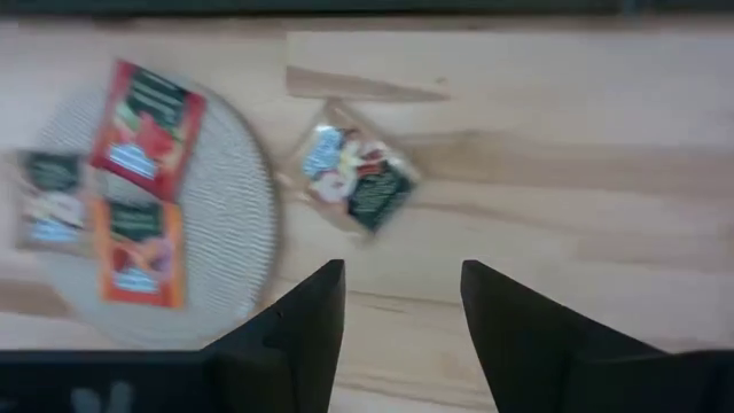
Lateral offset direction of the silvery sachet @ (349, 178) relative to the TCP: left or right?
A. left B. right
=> A
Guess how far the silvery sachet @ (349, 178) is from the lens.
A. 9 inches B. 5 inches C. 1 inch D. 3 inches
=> A
